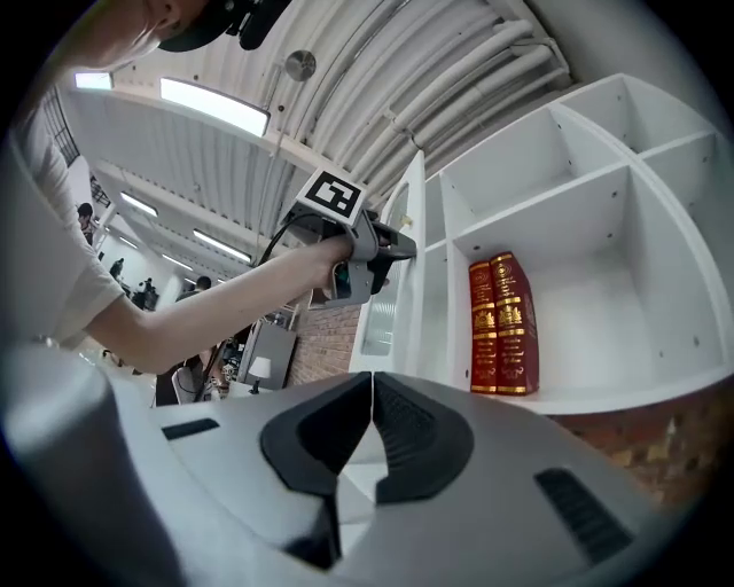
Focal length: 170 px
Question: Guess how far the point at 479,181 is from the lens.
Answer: around 468 mm

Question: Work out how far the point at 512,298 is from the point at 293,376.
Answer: around 2499 mm

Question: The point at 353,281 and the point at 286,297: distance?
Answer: around 82 mm

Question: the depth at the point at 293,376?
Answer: around 2077 mm

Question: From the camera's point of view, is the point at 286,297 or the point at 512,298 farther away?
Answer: the point at 512,298

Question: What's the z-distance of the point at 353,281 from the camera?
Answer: around 200 mm

